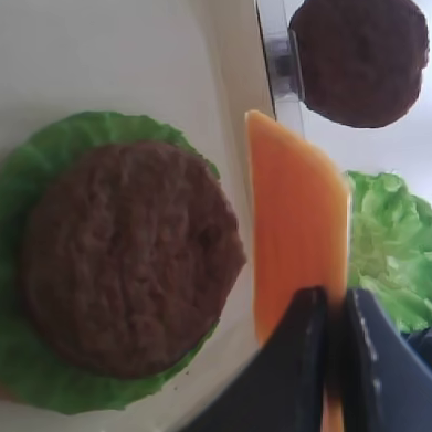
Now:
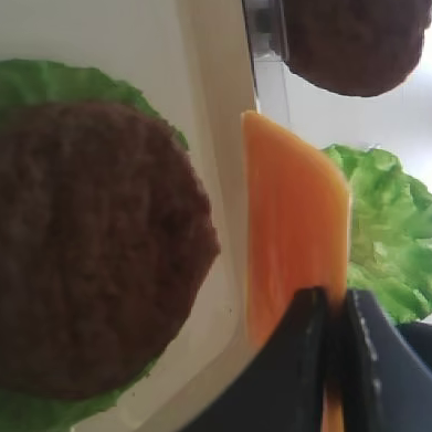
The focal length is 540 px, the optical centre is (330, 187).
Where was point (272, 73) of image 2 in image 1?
[291, 112]
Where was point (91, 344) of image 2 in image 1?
[143, 333]
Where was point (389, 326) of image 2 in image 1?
on the gripper
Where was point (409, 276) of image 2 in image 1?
[419, 286]
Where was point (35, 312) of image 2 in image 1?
[102, 305]
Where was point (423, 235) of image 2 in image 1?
[430, 249]
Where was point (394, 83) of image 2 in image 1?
[398, 115]
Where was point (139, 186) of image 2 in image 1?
[180, 207]
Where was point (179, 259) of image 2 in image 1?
[212, 267]
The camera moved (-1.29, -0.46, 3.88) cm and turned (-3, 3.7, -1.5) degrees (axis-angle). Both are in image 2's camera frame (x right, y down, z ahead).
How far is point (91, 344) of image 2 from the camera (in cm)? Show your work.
Match in image 1: (143, 333)
Lens distortion: small
Corrected for the turn = (143, 333) rotated by (3, -3.7, 1.5) degrees = (102, 301)
Shift in y = 301 - 344 = -43 px
Pixels from centre = 301 - 187 = 114 px
Depth = (focal length × move down - pixels from centre × move ahead) / shift = (540 × (-0.46) - 114 × 3.88) / (-43) = (-248.4 - 442.32) / (-43) = -690.72 / (-43) = 16.1 cm
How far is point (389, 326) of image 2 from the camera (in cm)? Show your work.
Match in image 1: it moves with the camera, so can't triangulate
Depth ≈ 9.8 cm
